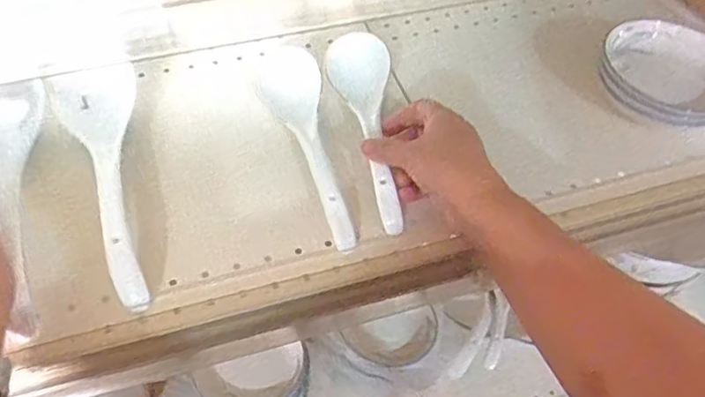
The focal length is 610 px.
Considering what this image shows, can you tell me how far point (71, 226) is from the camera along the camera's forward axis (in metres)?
0.493

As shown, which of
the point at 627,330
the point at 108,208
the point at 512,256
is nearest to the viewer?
the point at 627,330

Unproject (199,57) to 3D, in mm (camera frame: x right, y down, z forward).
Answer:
(-162, -149, 646)

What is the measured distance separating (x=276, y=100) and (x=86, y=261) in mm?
221

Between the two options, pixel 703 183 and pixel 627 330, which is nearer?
pixel 627 330

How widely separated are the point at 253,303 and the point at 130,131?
0.213 meters

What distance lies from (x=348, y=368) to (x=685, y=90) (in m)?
0.495

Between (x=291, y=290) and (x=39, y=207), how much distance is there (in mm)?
220

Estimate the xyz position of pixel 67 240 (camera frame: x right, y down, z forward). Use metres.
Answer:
(-0.228, 0.033, 0.487)

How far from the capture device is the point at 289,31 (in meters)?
0.674

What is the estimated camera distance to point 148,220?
0.508m

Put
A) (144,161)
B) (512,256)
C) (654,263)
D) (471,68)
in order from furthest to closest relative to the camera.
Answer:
1. (654,263)
2. (471,68)
3. (144,161)
4. (512,256)

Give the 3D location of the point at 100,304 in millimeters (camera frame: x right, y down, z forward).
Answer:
(-189, 80, 458)

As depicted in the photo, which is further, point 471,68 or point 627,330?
point 471,68

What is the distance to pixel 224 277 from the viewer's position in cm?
47.7

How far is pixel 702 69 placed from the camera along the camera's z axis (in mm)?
593

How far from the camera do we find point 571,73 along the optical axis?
610mm

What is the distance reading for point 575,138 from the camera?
59.6 centimetres

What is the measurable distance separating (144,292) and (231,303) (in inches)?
2.56

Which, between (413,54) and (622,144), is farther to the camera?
(413,54)

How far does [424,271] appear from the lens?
0.490m

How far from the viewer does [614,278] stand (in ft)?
1.254

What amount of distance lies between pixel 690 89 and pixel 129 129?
21.50 inches
